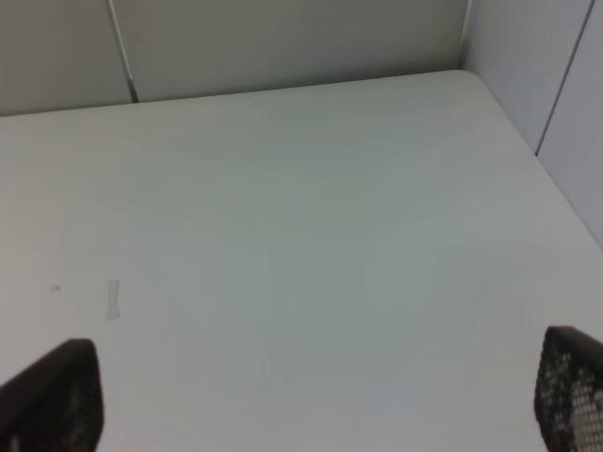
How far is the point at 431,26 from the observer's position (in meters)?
0.693

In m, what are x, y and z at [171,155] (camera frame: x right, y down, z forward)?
(-0.137, -0.075, 0.596)

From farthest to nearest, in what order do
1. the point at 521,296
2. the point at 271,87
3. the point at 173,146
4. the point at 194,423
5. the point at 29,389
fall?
the point at 271,87, the point at 173,146, the point at 521,296, the point at 194,423, the point at 29,389

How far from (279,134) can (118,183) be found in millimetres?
174

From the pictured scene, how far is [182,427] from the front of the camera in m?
0.387

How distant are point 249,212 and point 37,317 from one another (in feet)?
0.642

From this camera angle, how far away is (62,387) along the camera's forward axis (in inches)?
3.70

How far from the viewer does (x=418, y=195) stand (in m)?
0.547

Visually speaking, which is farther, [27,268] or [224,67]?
[224,67]

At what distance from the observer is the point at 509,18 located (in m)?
0.608

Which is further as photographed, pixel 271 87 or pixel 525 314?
pixel 271 87

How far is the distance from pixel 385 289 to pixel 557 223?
17.7 centimetres

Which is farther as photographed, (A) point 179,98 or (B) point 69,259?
(A) point 179,98

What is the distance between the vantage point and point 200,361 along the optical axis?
421mm

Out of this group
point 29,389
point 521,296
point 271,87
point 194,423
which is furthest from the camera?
point 271,87

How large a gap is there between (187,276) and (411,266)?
188mm

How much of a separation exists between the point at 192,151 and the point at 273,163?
0.289ft

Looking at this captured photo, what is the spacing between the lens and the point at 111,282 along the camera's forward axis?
18.59 inches

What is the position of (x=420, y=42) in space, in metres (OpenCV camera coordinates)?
(0.143, -0.227, 0.707)

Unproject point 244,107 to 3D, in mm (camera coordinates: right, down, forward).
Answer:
(-68, -138, 658)

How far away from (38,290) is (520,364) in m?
0.376

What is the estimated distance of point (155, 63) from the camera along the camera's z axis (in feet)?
2.182

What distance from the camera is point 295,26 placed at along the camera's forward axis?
2.173 feet
